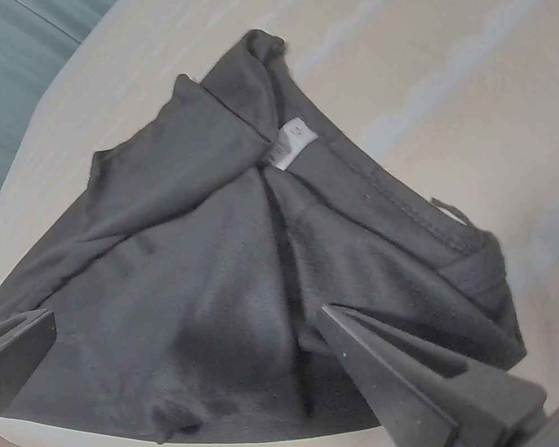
**I want to know how far the spot at [129, 421] is from the camera. Measure in mm. Number only.**
123

**I want to know how far the spot at [279, 178] is from the camera. Measure in mm. Number only.**
136

**I want to know how far the spot at [69, 412] is from the camera. Measure in mm. Number only.**
142

**I want to know how far the spot at [107, 376] is from the camera. Measure in mm. Number only.**
141

**I want to know how far the spot at [413, 28] is from the camera. Measure in mm. Number only.**
135

**I want to know how far the spot at [112, 115] is from the camera. Measure in mm. Number only.**
303

**How far away from the viewer does the spot at [183, 39] sit, in mm? Number only.**
272

